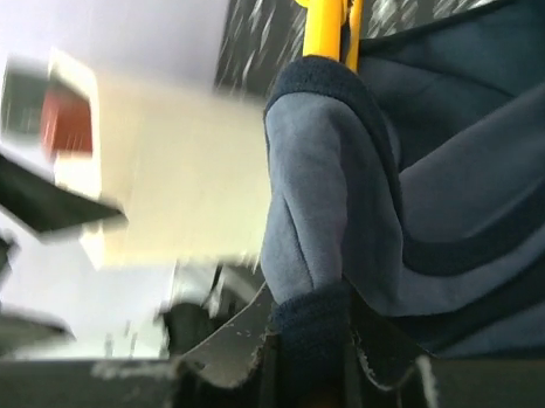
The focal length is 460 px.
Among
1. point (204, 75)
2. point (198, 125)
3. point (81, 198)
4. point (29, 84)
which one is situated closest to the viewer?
point (81, 198)

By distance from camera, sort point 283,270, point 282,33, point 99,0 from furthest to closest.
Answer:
point 99,0 → point 282,33 → point 283,270

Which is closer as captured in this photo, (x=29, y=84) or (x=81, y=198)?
(x=81, y=198)

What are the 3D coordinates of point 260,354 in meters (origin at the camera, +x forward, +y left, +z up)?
(0.078, 0.002, -0.026)

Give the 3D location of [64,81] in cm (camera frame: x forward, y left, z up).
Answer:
(56.7, 24.4, 14.5)

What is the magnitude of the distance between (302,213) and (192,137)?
0.418 meters

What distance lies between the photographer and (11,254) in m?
0.316

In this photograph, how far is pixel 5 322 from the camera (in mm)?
230

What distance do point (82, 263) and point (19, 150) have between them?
8.89 inches

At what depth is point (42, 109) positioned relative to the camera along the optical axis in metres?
0.526

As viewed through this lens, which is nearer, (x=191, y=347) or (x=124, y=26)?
(x=191, y=347)

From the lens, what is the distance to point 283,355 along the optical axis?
0.087m

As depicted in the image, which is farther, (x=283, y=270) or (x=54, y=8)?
(x=54, y=8)

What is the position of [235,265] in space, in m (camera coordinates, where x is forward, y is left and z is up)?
(0.766, 0.060, -0.103)

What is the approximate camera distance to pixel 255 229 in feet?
1.942

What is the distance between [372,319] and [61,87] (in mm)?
588

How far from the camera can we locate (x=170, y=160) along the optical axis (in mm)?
503

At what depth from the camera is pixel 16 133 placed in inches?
22.99

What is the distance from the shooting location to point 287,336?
9.1 centimetres

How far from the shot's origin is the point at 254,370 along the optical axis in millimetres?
67

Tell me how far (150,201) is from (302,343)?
1.437 ft

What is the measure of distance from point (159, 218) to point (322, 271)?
438 millimetres

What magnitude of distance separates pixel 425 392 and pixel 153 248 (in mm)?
517
